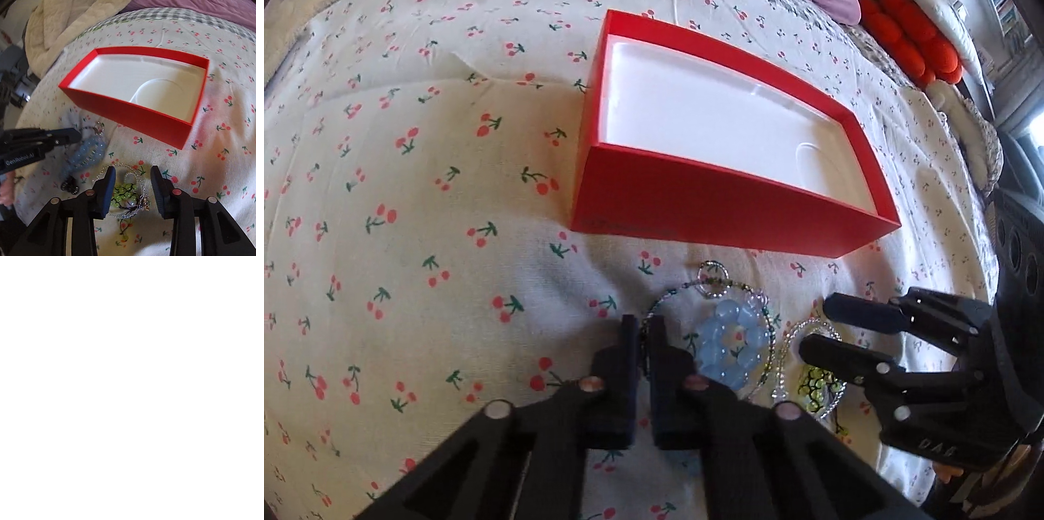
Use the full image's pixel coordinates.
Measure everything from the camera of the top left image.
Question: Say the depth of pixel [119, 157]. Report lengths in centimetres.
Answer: Roughly 13.6 centimetres.

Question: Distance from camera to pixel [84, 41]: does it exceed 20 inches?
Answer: No.

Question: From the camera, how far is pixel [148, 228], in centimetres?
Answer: Roughly 8.9 centimetres.

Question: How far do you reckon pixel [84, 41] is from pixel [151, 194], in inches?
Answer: Roughly 18.0 inches.

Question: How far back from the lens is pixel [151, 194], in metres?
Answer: Roughly 0.108 metres.

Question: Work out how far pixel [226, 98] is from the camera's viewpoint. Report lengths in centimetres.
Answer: Roughly 11.8 centimetres.

